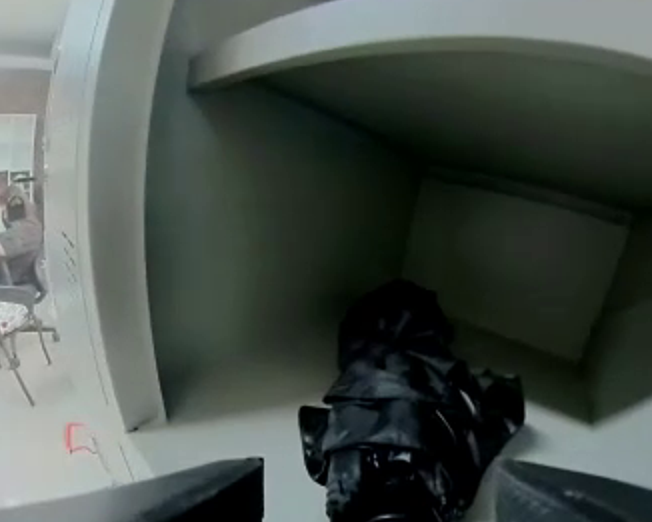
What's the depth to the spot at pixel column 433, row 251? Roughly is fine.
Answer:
approx. 0.44 m
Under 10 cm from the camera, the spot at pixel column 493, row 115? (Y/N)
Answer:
N
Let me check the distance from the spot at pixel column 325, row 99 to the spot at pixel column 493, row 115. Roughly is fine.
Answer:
approx. 0.12 m
